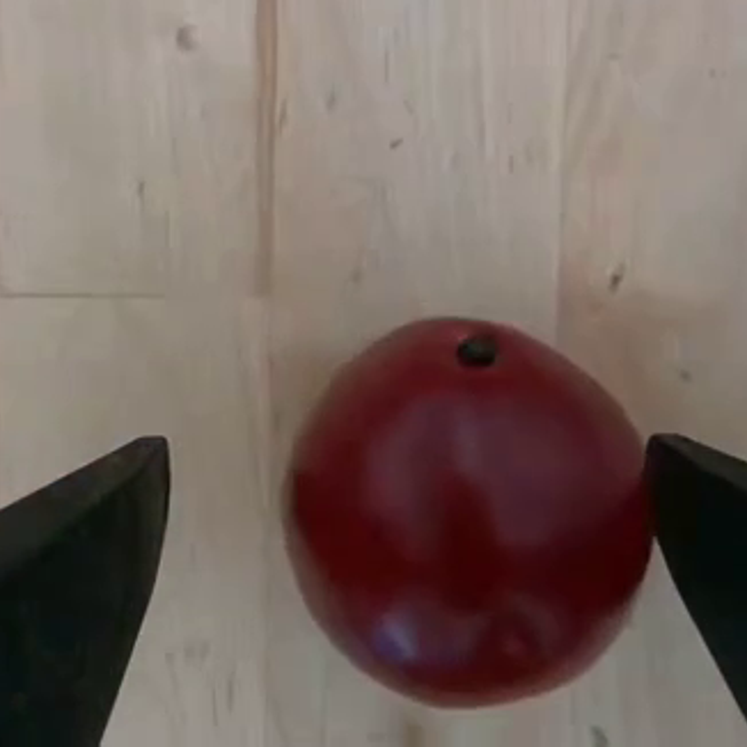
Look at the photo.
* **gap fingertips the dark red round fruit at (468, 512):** 2.7 cm
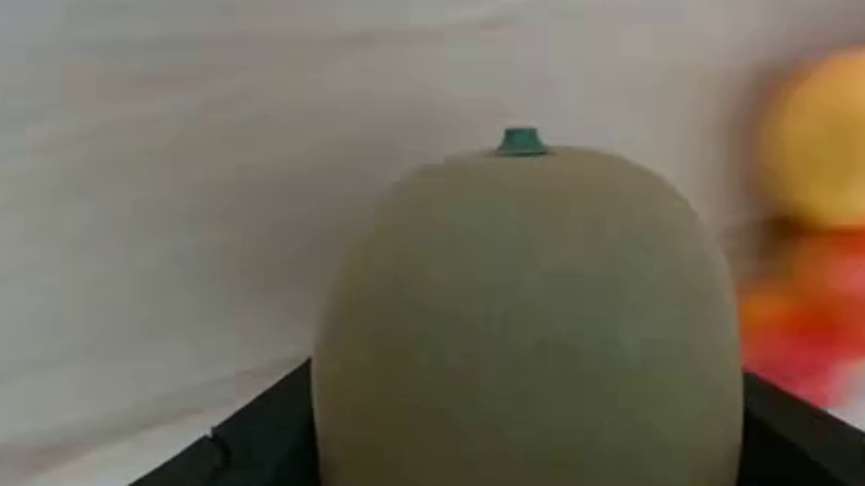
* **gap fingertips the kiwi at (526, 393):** 4.3 cm
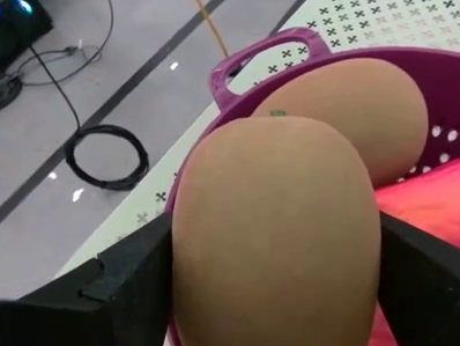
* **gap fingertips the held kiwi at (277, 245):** 3.6 cm
